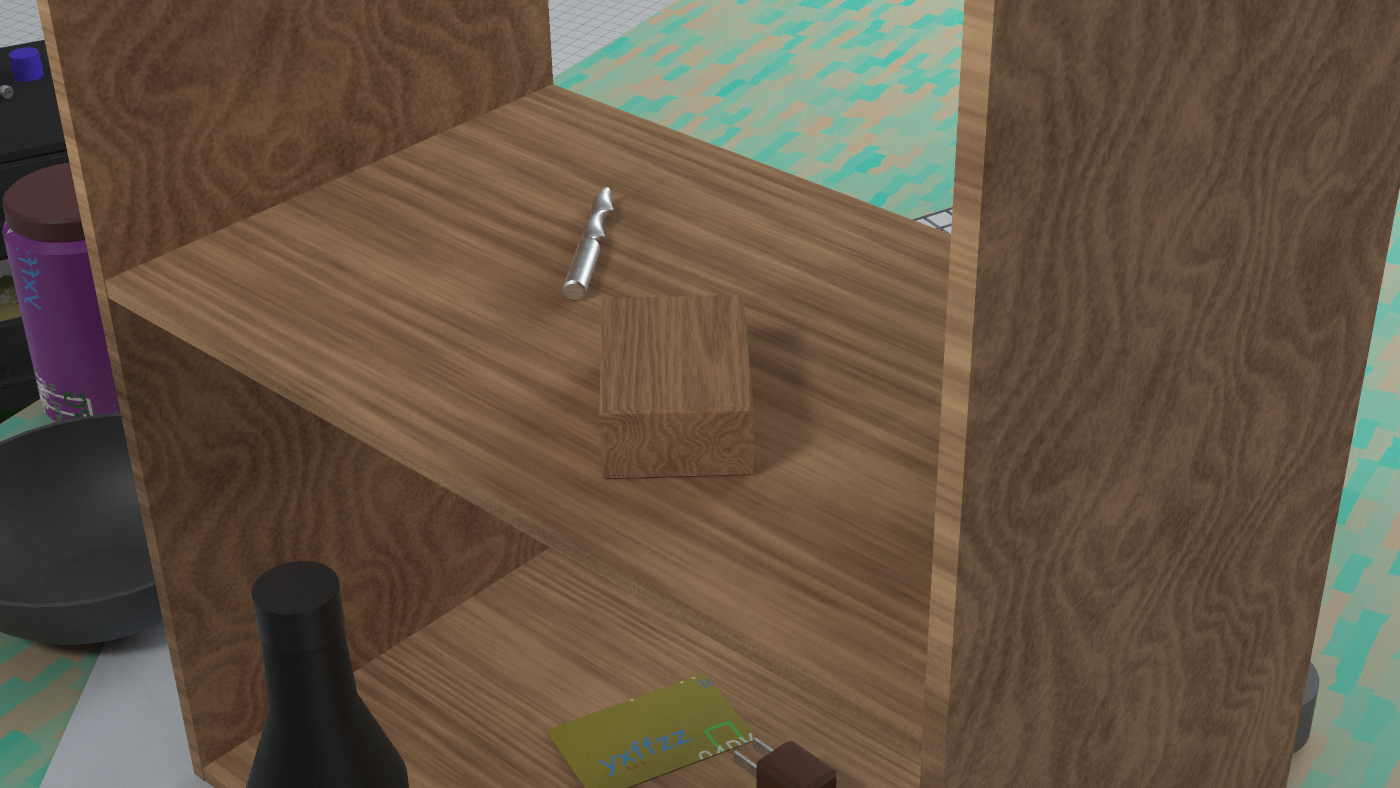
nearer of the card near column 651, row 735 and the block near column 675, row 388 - the block
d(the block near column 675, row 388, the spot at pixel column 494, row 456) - 6.9 cm
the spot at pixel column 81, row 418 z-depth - 111.5 cm
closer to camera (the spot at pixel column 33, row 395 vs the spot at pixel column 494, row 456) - the spot at pixel column 494, row 456
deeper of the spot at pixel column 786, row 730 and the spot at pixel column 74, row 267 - the spot at pixel column 74, row 267
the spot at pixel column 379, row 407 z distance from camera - 72.5 cm
